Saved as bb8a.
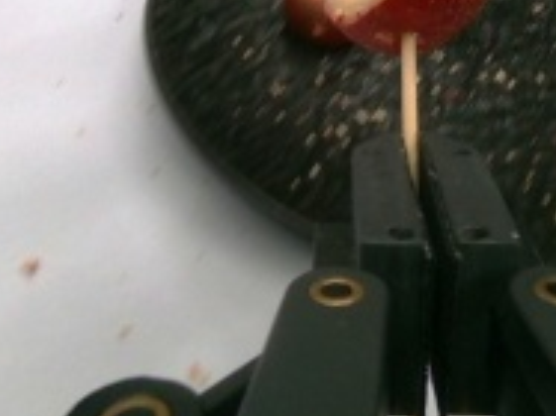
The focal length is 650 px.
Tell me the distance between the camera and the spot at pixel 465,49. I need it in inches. about 9.0 inches
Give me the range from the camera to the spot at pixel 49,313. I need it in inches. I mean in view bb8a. about 6.8 inches
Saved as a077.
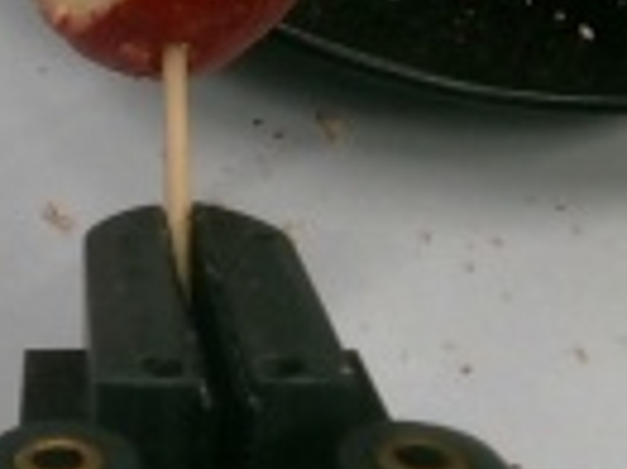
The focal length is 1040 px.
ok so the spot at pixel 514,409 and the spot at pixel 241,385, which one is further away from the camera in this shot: the spot at pixel 514,409
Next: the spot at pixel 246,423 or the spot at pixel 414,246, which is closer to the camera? the spot at pixel 246,423
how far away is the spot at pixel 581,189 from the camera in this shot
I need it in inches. about 8.3 inches
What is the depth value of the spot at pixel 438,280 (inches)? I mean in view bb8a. about 3.2 inches
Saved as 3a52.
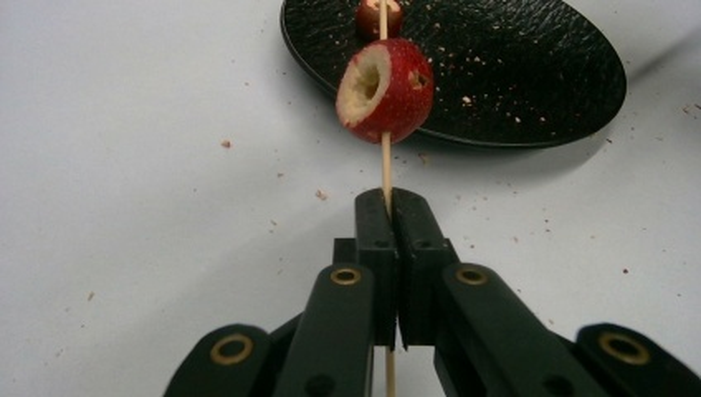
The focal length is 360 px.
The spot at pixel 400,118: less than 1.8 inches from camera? no
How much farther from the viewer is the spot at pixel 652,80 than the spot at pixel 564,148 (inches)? about 2.1 inches
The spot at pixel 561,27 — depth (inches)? about 9.7 inches
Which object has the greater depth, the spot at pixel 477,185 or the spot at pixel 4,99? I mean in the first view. the spot at pixel 4,99
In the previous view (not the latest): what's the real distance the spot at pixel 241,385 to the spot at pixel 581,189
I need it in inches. about 5.7 inches
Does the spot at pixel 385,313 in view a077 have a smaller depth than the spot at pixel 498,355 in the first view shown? no
